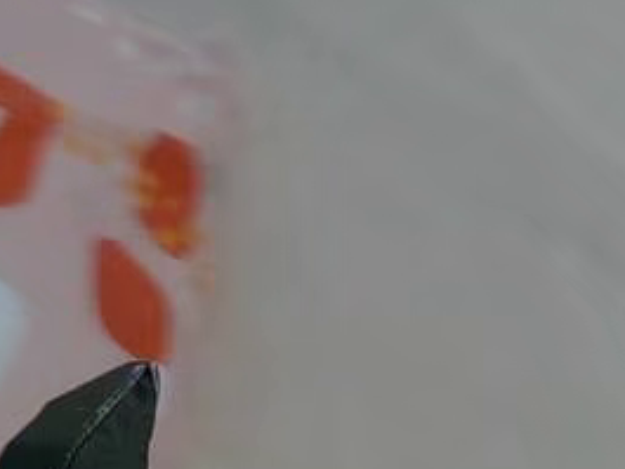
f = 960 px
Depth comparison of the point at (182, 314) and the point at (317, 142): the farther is the point at (317, 142).
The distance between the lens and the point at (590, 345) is 49.4 centimetres.
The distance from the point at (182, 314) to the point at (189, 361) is 3.1 centimetres.
